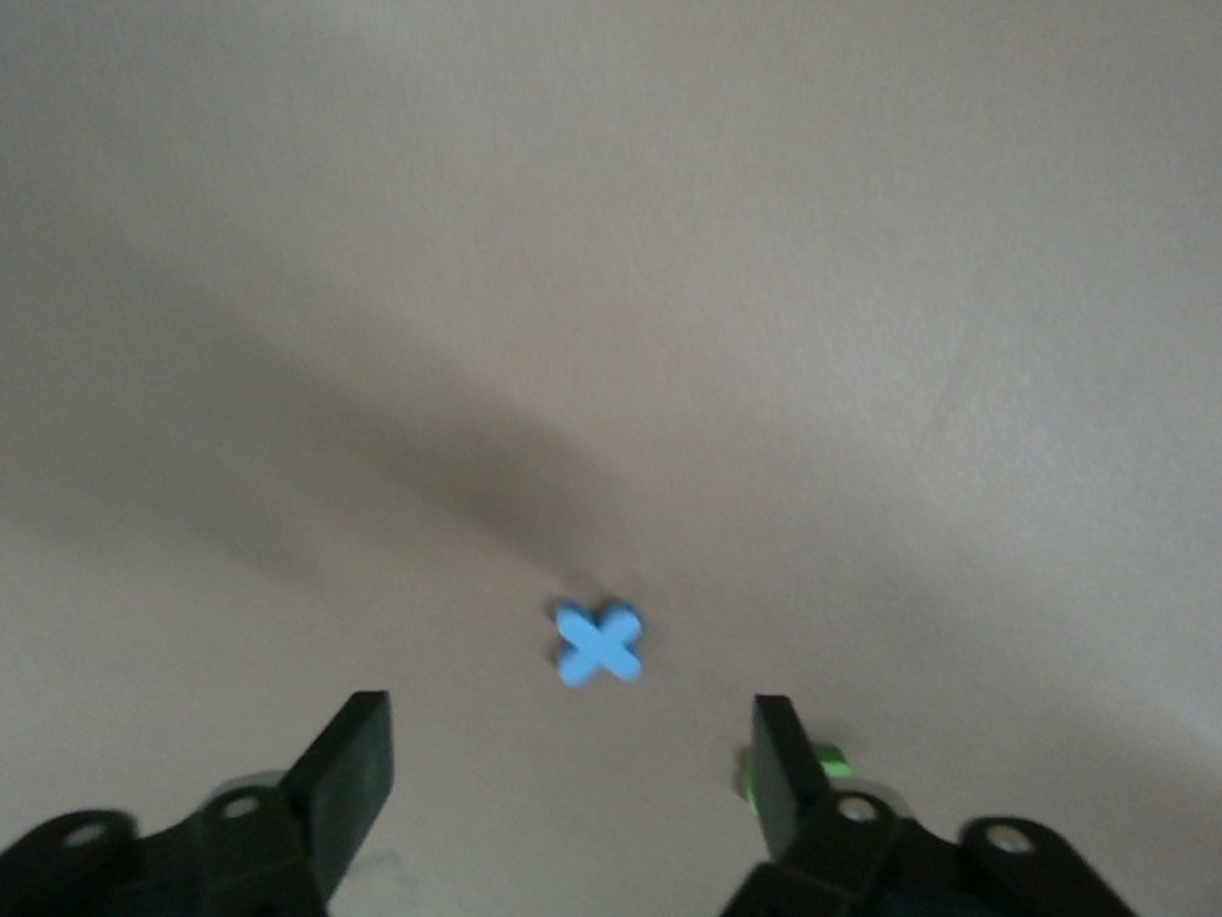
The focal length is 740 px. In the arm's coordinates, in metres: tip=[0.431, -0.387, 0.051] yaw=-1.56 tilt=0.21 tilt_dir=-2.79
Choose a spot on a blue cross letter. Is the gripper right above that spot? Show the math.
Blue cross letter: pixel (598, 642)
Where the gripper would land: (568, 624)
Error right in the picture ≈ 0.009 m
Error up in the picture ≈ -0.006 m
Picture right, in the arm's axes = (cos(yaw), sin(yaw)) = (cos(-1.56), sin(-1.56)) = (0.011, -1.000)
Picture up, in the arm's axes = (-sin(yaw), cos(yaw)) = (1.000, 0.011)
Move = error right × picture right + error up × picture up = 0.009 × (0.011, -1.000) + (-0.006) × (1.000, 0.011) = (-0.006, -0.009) m
New position = tip + move = (0.431, -0.387) + (-0.006, -0.009) = (0.425, -0.396) m
Length of the move = √((-0.006)² + (-0.009)²) = 0.011 m
Lined up (within 0.02 m)? 0.011 < 0.02, so yes
